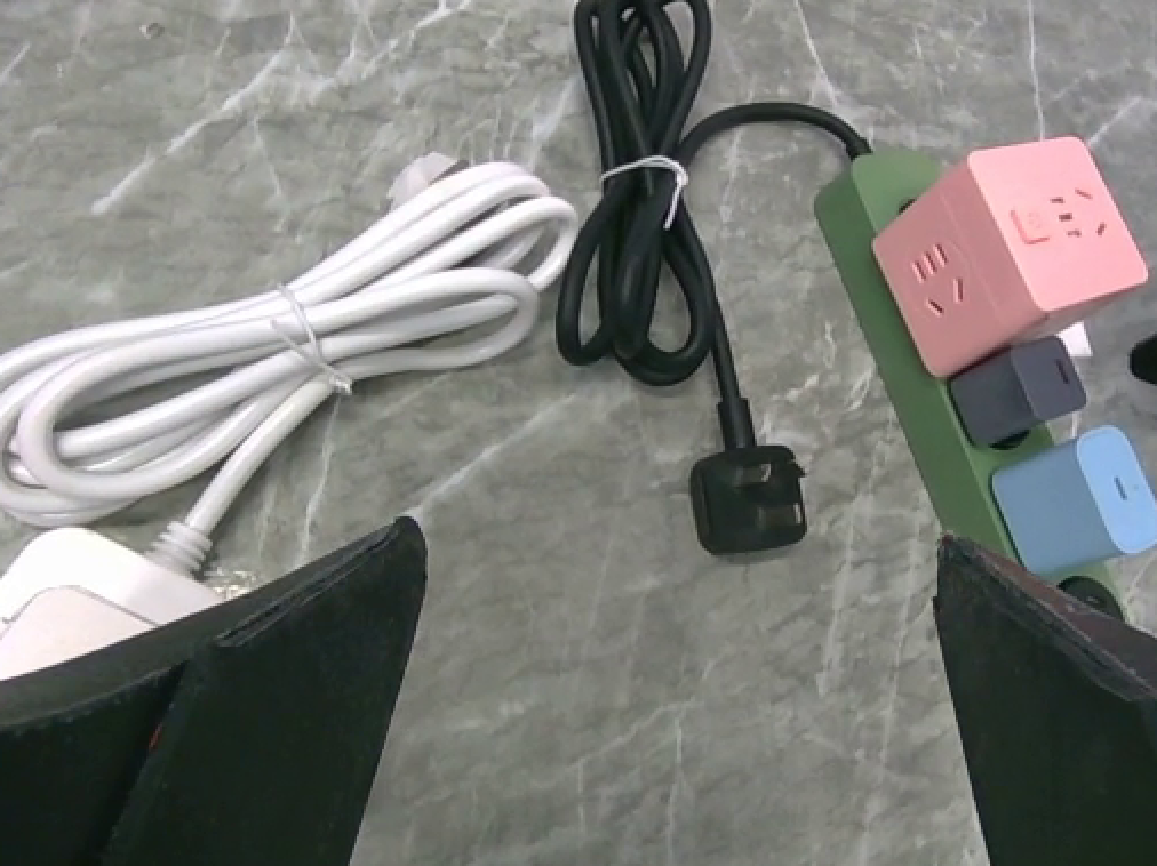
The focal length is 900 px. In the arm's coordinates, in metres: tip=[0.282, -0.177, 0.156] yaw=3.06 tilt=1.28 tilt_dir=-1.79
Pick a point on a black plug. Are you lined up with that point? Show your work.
Black plug: at (748, 485)
Spot straight below the gripper: (491, 656)
Offset right in the image ≈ 0.074 m
Offset up in the image ≈ 0.058 m
Image right, in the arm's axes = (cos(yaw), sin(yaw)) = (cos(3.06), sin(3.06)) = (-0.997, 0.082)
Image up, in the arm's axes = (-sin(yaw), cos(yaw)) = (-0.082, -0.997)
Move = offset right × image right + offset up × image up = 0.074 × (-0.997, 0.082) + 0.058 × (-0.082, -0.997) = (-0.079, -0.052) m
Goal = tip + move = (0.282, -0.177) + (-0.079, -0.052) = (0.203, -0.229) m
Distance to move = √((-0.079)² + (-0.052)²) = 0.095 m
Lined up (within 0.02 m)? 0.095 ≥ 0.02, so no
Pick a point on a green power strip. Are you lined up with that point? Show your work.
Green power strip: at (886, 181)
Spot straight below the gripper: (491, 656)
Offset right in the image ≈ 0.129 m
Offset up in the image ≈ 0.191 m
Image right, in the arm's axes = (cos(yaw), sin(yaw)) = (cos(3.06), sin(3.06)) = (-0.997, 0.082)
Image up, in the arm's axes = (-sin(yaw), cos(yaw)) = (-0.082, -0.997)
Move = offset right × image right + offset up × image up = 0.129 × (-0.997, 0.082) + 0.191 × (-0.082, -0.997) = (-0.144, -0.180) m
Goal = tip + move = (0.282, -0.177) + (-0.144, -0.180) = (0.138, -0.357) m
Distance to move = √((-0.144)² + (-0.180)²) = 0.231 m
Lined up (within 0.02 m)? 0.231 ≥ 0.02, so no
